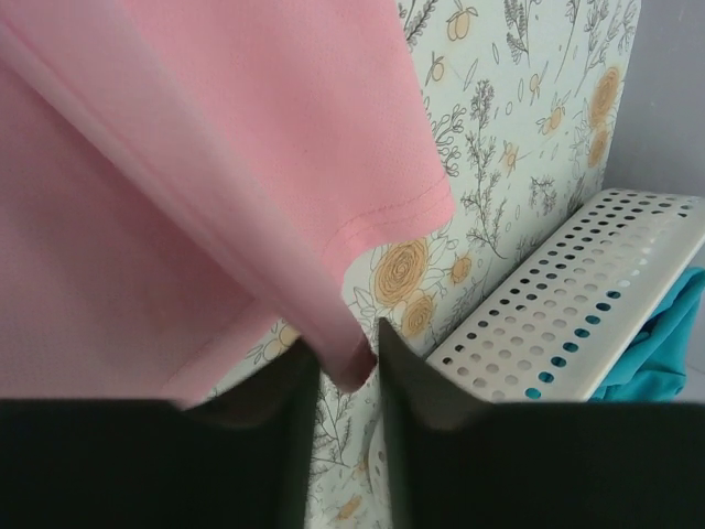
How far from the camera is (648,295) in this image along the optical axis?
0.230m

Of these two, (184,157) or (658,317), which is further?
(658,317)

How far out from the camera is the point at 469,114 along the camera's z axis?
0.197m

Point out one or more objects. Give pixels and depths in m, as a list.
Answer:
- white slatted laundry basket (573,299): 0.248 m

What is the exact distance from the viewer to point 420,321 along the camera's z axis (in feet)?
0.799

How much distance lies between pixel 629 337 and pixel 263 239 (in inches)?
7.65

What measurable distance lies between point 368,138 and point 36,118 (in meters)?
0.097

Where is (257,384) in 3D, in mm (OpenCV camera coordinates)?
(-19, 23, 88)

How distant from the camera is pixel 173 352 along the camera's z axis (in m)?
0.137

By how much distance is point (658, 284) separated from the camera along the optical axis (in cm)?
23.4

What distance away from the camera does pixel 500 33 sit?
0.619ft

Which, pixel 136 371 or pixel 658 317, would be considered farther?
pixel 658 317

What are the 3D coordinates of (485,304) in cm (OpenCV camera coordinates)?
(8.2, 2.2, 26.9)

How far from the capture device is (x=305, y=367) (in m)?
0.102

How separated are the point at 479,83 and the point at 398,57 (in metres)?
0.062

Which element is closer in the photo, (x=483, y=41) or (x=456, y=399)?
(x=456, y=399)

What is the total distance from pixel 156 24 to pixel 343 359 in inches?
3.76

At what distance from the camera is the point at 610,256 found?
267mm
